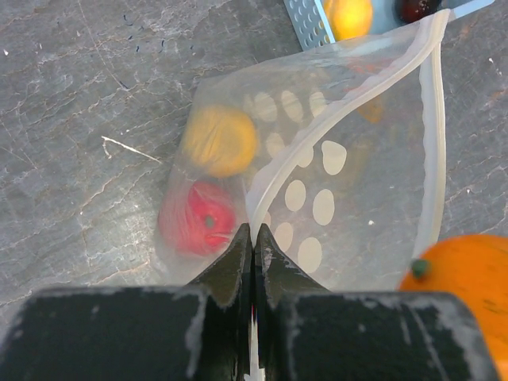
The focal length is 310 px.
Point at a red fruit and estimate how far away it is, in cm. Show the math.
Location: (196, 225)
Edge pixels: (162, 237), (232, 204)
Span in the image = √((232 − 162)² + (237 − 204)²) = 77 px
Physical span ≈ 8.9 cm
Distance = focal length × physical span ÷ span in the image = 310 × 8.9 ÷ 77 = 35.8 cm
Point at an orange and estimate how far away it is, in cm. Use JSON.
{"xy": [466, 266], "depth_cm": 9.3}
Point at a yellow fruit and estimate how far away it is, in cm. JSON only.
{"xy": [219, 158], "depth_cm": 35.5}
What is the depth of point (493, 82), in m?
0.433
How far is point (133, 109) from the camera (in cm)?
34.1
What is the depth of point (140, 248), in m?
0.351
